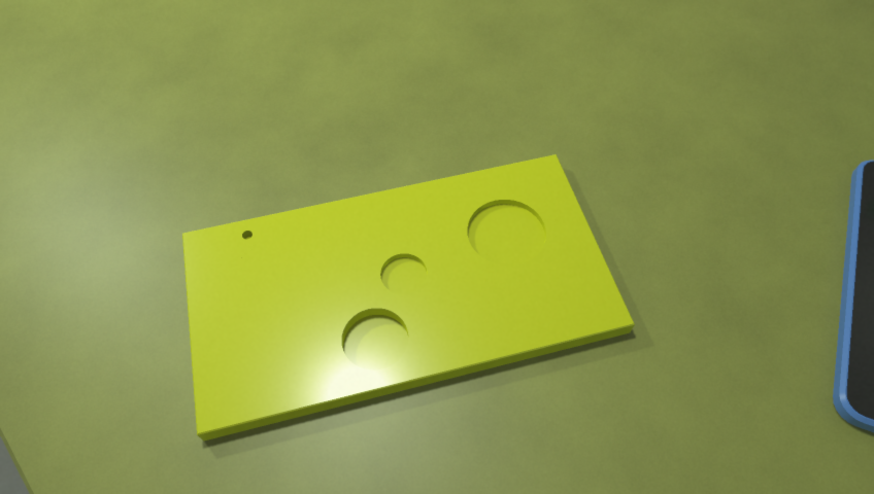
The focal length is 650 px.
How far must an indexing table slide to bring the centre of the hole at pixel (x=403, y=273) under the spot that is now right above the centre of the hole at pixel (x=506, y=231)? 0.05 meters
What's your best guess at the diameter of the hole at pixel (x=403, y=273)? 0.02 meters
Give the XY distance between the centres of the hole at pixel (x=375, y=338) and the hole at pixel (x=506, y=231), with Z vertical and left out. 0.08 meters
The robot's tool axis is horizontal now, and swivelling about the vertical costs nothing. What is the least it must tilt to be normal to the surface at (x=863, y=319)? 90 deg
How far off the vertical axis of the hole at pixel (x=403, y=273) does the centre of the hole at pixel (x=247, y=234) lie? 0.08 meters
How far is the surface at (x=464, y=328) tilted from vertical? 90 deg
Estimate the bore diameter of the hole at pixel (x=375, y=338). 0.03 meters
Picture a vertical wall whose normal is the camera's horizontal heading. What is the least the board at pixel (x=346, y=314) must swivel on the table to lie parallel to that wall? 15 deg
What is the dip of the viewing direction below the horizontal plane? 59 deg
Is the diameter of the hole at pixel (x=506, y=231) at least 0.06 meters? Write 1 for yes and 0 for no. 0
